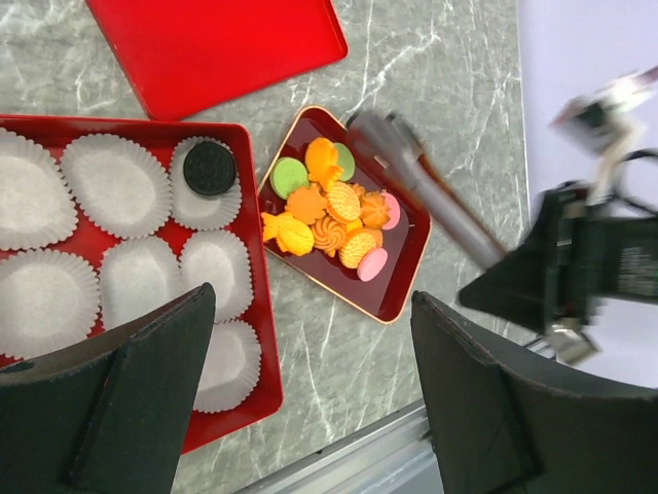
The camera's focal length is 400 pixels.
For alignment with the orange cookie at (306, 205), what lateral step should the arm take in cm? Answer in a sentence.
That's 2 cm left.
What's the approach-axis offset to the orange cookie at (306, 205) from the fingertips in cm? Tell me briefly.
21 cm or so.
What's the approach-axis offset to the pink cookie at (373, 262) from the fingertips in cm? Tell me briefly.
Something like 21 cm.
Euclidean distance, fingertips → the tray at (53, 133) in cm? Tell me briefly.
Around 24 cm, I'd say.
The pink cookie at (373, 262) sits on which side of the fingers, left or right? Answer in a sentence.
It's right for the pink cookie at (373, 262).
